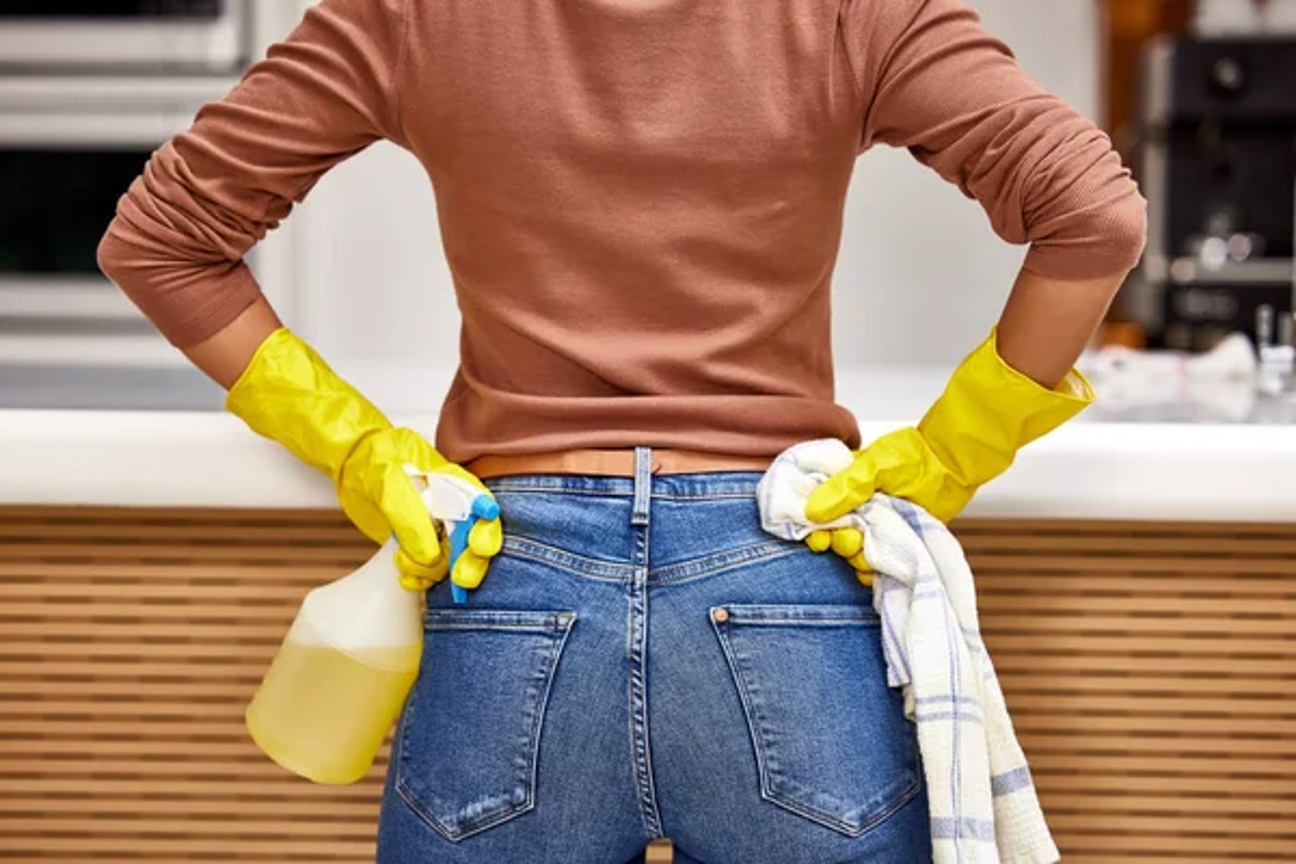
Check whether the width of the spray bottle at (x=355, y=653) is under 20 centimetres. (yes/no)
yes
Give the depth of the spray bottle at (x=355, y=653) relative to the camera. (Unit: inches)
That's 61.0 inches.
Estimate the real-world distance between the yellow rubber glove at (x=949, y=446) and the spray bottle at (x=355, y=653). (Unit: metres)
roughly 0.397 metres
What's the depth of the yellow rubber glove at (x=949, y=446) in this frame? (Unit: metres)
Depth: 1.523 metres.
